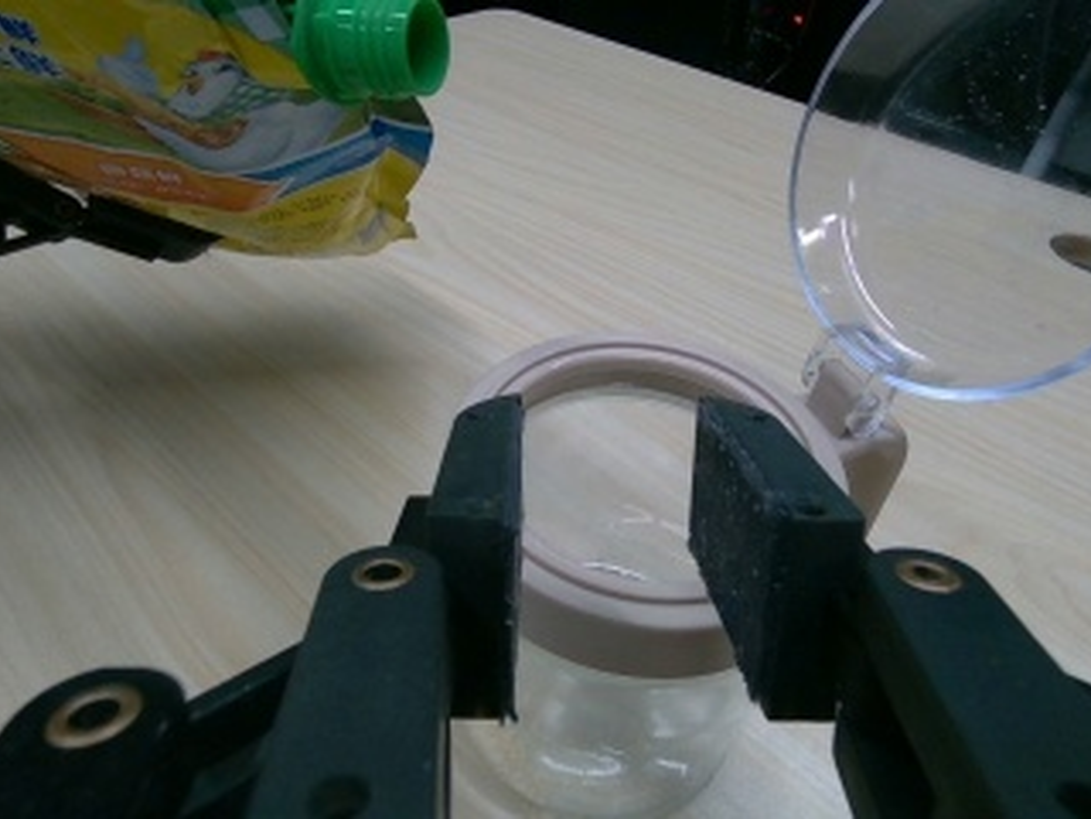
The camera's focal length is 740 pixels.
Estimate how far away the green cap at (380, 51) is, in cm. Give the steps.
Real span ≈ 2.5 cm
Endpoints: (294, 51), (448, 51)
Apparent span = 448 − 294 = 154 px
Depth = focal length × real span ÷ apparent span = 740 × 2.5 ÷ 154 = 12.0 cm
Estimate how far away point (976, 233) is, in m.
0.14
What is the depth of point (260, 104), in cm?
14.6
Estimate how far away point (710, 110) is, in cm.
54.2
